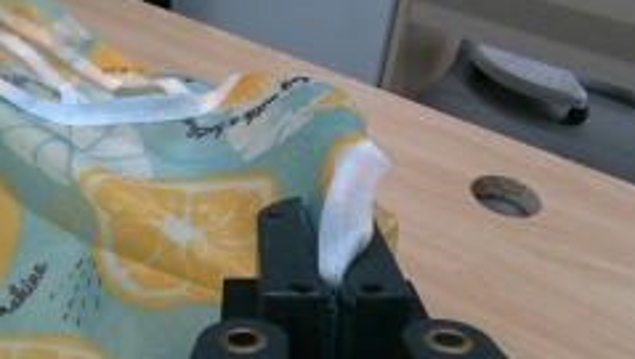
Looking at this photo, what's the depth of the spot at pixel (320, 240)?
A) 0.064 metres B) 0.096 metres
B

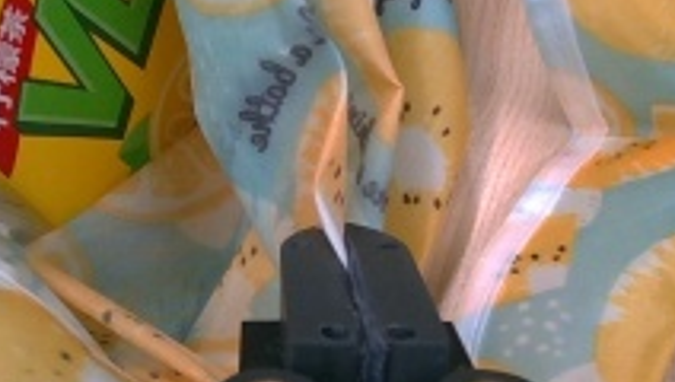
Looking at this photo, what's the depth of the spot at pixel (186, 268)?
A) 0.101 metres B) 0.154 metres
B

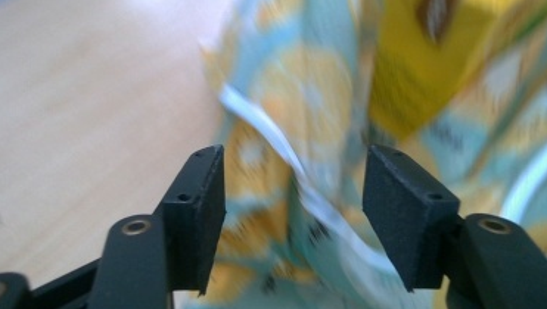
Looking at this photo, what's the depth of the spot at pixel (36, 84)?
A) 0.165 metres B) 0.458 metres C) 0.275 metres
C

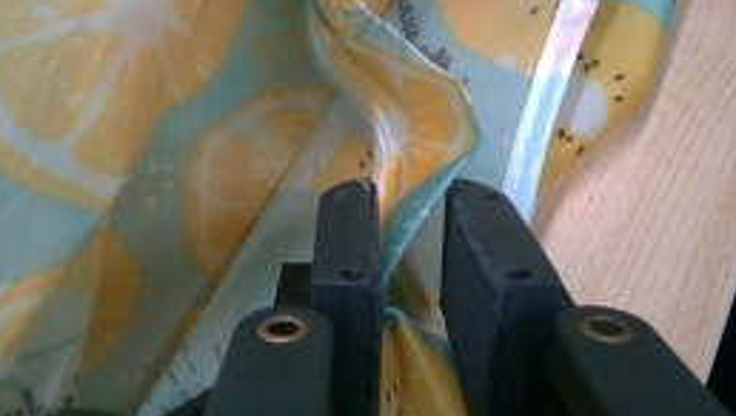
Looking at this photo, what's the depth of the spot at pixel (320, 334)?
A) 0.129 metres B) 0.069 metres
B

